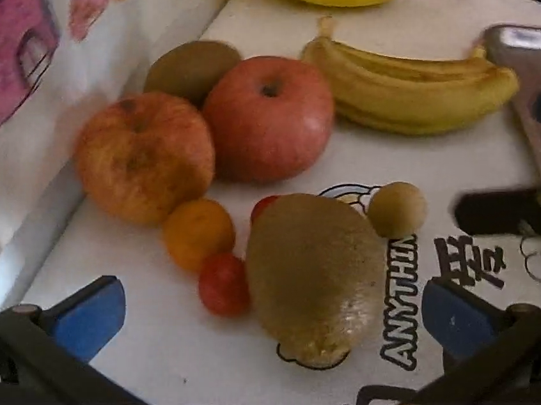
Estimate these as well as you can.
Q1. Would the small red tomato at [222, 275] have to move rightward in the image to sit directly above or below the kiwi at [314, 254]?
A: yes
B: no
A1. A

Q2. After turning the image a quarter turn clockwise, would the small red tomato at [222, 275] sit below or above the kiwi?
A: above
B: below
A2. A

